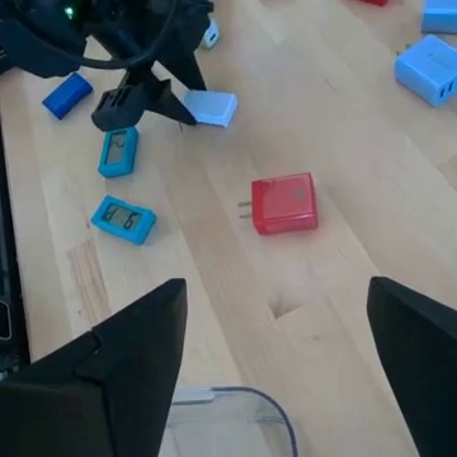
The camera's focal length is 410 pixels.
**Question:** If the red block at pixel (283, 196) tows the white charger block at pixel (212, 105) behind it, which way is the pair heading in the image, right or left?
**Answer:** right

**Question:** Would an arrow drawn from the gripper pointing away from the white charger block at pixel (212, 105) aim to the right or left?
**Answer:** right

